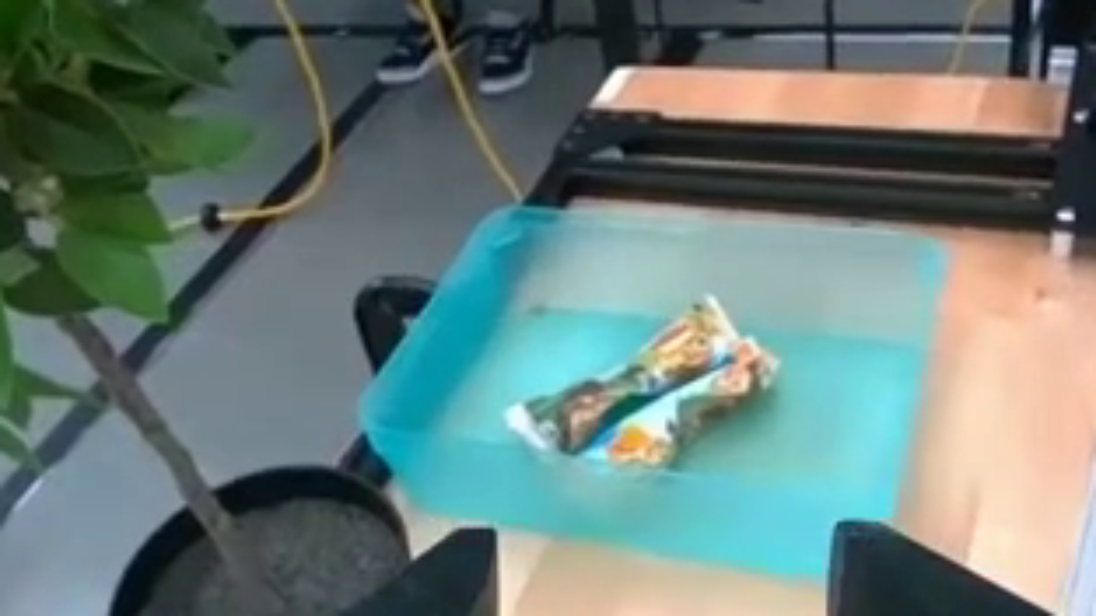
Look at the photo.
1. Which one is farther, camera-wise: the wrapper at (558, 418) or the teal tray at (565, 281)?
Of the wrapper at (558, 418) and the teal tray at (565, 281), the one farther from the camera is the teal tray.
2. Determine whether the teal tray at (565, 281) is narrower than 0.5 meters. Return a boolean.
true
